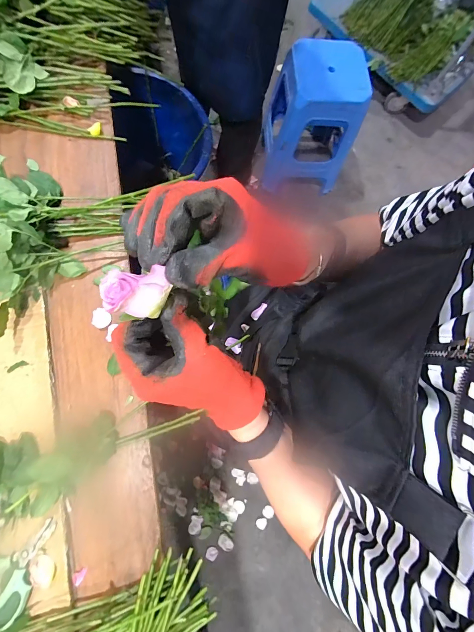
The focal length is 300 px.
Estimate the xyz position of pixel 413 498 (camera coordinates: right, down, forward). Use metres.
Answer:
(0.114, 0.118, 0.190)

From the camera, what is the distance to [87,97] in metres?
0.650

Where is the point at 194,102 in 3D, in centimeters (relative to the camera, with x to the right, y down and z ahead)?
(-13.9, -70.7, 97.9)

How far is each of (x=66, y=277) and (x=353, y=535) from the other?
57.8cm

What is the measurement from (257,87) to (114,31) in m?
0.562

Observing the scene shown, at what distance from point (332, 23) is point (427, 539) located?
108.65 inches

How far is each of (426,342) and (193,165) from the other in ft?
3.924

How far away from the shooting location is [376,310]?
0.886 ft

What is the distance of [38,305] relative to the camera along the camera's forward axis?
0.543 metres

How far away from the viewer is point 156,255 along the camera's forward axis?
0.198 m

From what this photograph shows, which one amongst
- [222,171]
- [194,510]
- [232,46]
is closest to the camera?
[232,46]

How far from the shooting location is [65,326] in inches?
21.55

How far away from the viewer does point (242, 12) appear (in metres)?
0.819

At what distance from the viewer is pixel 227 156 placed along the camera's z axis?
4.557 feet

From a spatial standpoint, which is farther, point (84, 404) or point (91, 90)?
point (91, 90)

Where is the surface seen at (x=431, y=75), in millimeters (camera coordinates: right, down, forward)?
(1349, -1668, 2055)

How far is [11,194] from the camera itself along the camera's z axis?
20.35 inches

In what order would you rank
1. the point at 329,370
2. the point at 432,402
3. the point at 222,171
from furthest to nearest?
the point at 222,171
the point at 329,370
the point at 432,402

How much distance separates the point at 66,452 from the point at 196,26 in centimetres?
111.4

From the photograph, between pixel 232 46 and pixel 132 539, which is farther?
pixel 232 46

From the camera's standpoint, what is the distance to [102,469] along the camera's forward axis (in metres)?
0.495

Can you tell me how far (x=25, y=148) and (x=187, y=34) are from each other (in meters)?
0.602
